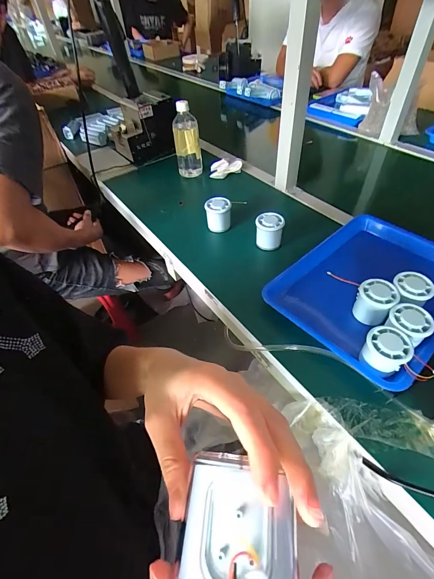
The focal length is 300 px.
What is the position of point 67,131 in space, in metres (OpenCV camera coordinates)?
(-0.546, -0.580, 1.093)

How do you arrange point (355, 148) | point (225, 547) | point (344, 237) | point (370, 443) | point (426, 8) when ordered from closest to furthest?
point (225, 547), point (370, 443), point (344, 237), point (426, 8), point (355, 148)

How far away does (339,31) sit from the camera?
1.376m

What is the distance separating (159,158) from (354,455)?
0.906 metres

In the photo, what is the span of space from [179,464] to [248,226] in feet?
1.816

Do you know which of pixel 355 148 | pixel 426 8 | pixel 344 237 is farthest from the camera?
pixel 355 148

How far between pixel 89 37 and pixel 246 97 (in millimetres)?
1615

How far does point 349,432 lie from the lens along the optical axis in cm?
38.6

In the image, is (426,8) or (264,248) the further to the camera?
(426,8)

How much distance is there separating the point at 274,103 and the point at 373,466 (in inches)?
51.35

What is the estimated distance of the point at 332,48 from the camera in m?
1.529

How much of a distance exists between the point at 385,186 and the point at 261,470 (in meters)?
1.208

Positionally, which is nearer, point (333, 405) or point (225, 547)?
point (225, 547)

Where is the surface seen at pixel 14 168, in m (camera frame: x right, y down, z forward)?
(-0.386, -0.231, 0.567)

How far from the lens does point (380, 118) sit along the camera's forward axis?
36.74 inches

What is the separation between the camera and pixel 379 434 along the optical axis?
1.257ft

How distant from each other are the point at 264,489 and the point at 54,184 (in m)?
1.404

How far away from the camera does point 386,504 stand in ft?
1.249

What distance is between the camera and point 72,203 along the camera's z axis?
1.290 meters

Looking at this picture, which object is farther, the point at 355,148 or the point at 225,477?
the point at 355,148

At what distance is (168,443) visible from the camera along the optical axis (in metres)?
0.182

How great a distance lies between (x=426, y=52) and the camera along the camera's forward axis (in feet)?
2.722

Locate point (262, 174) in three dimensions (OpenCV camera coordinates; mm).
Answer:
(129, -327, 848)
